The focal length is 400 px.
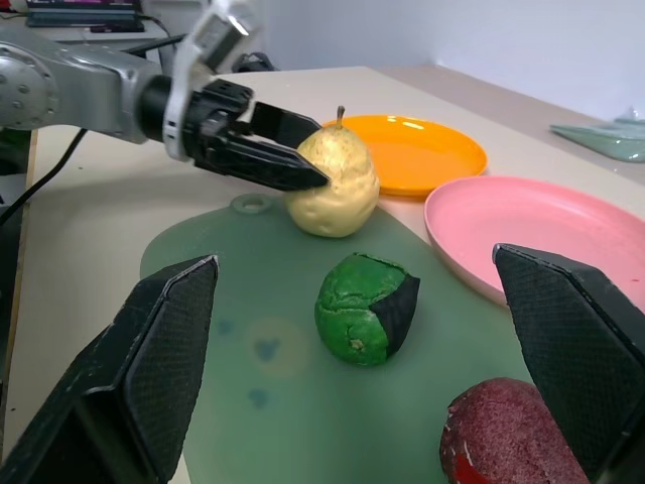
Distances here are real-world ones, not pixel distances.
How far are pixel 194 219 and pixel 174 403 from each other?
0.918 feet

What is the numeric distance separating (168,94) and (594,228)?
35.9 cm

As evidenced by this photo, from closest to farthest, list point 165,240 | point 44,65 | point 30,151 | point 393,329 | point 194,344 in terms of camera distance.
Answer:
point 194,344, point 393,329, point 44,65, point 165,240, point 30,151

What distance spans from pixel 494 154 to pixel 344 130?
27.7 cm

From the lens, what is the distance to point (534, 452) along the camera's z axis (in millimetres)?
140

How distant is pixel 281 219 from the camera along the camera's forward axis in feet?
1.116

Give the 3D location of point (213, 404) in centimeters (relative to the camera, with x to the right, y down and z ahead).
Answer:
(-5.3, 8.3, 20.1)

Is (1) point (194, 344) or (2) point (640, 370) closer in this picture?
(2) point (640, 370)

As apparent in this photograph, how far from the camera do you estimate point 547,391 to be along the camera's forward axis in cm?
7.9

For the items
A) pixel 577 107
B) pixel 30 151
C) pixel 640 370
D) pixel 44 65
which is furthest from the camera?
pixel 577 107

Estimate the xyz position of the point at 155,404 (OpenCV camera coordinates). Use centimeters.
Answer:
(-2.6, 2.7, 6.4)

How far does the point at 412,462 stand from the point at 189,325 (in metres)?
0.150

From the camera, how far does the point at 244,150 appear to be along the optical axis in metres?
0.263

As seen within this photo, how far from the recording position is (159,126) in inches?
11.17

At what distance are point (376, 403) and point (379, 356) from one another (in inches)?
0.96

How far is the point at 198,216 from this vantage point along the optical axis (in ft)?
1.114

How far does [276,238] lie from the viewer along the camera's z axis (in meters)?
0.317

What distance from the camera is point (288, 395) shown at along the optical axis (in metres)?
0.207

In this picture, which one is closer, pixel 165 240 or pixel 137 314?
pixel 137 314

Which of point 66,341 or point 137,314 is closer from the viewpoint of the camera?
point 137,314

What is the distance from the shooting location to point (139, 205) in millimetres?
350

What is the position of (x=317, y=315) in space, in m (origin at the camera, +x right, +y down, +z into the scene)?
(0.000, 0.039, 0.213)

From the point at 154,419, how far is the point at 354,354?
153 millimetres
